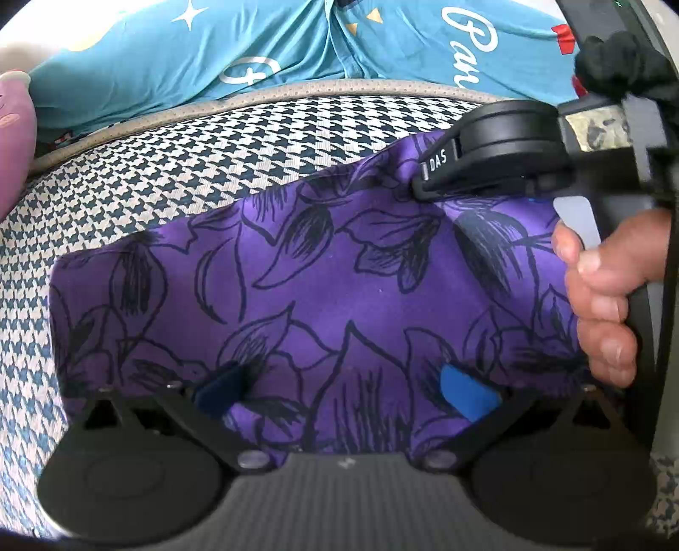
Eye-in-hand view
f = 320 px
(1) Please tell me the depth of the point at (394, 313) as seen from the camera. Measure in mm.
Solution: around 159 millimeters
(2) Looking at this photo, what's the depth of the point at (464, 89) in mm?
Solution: around 333 millimeters
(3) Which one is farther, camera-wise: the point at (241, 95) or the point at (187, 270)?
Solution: the point at (241, 95)
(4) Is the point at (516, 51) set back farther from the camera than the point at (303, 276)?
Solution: yes
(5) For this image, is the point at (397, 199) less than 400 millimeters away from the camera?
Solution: yes
